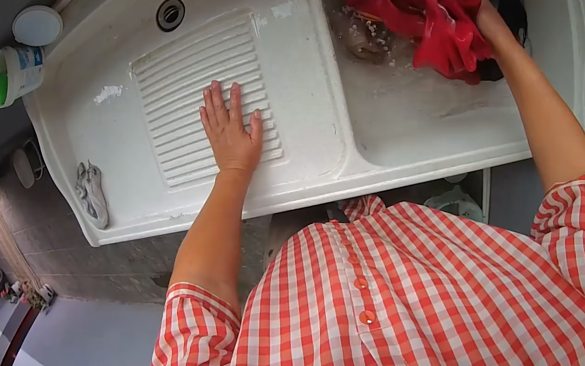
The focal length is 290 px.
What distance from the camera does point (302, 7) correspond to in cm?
40.3

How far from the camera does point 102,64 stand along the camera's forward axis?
490mm

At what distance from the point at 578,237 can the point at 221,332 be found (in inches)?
13.18

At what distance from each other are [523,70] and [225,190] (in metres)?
0.445

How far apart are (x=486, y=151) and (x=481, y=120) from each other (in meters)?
0.161

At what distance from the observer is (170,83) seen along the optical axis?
47.9 cm

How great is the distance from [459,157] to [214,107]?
42.0 cm

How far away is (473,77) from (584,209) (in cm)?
41.2

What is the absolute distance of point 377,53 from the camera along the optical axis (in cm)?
47.8

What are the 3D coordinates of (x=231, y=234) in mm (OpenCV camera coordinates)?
(-84, 69, 381)

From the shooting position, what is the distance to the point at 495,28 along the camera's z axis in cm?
27.2

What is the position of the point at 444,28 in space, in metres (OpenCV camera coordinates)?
(0.175, -0.188, 0.270)

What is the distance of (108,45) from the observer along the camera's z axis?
18.54 inches

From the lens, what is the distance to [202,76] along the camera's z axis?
46.3cm

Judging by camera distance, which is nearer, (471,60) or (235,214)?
(471,60)

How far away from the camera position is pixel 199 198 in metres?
0.542

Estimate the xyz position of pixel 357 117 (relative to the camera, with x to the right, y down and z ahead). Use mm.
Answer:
(129, -131, 554)

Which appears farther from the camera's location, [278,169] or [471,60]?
[278,169]

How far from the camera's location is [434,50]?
303 mm

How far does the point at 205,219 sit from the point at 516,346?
0.371 m
